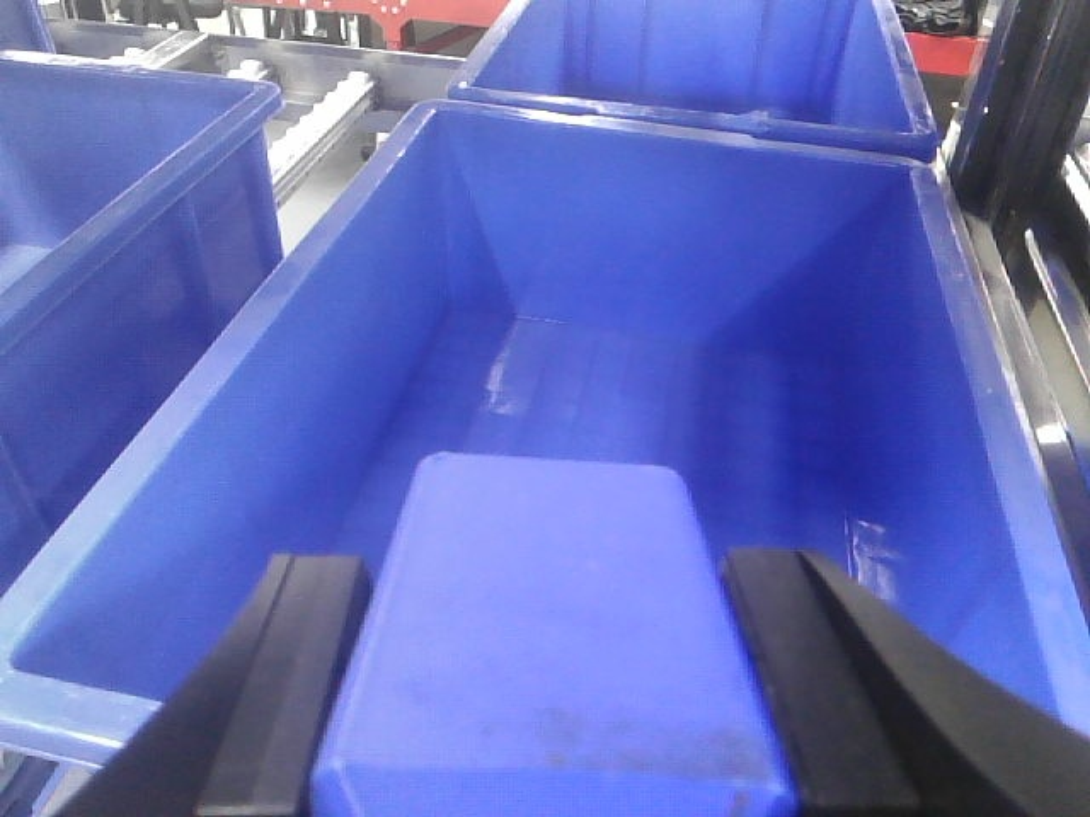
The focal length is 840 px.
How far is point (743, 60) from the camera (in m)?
1.015
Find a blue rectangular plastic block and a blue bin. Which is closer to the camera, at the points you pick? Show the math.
Blue rectangular plastic block: pixel (820, 72), depth ≈ 100.0 cm
Blue bin: pixel (751, 315), depth ≈ 64.1 cm
Compare the depths: 64.1 < 100.0
Closer to the camera: blue bin
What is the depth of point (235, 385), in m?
0.375
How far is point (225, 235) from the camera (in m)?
0.593
